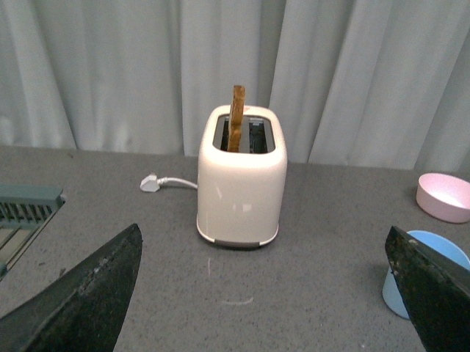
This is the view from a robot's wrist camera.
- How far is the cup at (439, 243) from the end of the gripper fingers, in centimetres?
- 40.0 cm
